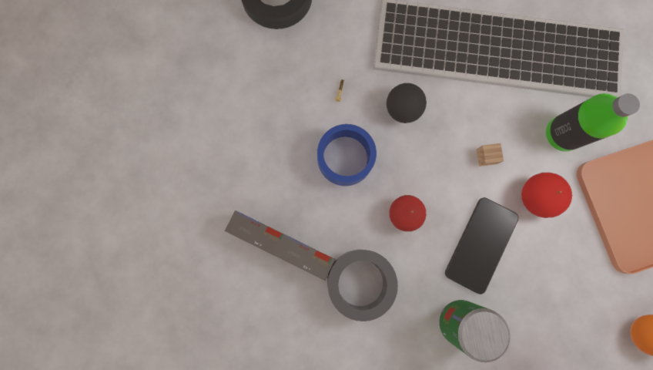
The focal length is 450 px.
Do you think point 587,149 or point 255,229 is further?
point 587,149

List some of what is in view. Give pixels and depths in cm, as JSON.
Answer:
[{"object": "cube", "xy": [490, 154], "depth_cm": 74.8}, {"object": "can", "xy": [475, 330], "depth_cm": 63.3}, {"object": "phone", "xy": [481, 245], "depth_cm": 75.0}]

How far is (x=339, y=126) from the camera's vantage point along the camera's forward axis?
733 mm

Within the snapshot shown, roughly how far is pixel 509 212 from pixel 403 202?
0.631 feet

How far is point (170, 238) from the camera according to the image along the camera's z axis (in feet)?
2.468

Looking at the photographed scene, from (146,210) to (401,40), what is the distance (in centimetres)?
52.6

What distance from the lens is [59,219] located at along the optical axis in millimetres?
753

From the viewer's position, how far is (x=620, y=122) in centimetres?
64.7

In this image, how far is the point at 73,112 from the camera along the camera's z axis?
2.552ft

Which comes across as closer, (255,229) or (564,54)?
(255,229)

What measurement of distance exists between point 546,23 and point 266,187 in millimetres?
572

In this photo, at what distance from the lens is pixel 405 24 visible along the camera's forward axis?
79.4cm

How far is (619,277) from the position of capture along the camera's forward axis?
2.478 feet

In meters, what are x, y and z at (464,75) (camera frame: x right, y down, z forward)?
(0.241, -0.190, 0.783)

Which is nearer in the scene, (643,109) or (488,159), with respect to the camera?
(488,159)

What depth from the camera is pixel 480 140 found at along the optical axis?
30.81 inches

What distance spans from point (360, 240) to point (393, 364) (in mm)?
207

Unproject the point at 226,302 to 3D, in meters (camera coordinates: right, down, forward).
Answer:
(-0.164, 0.193, 0.740)
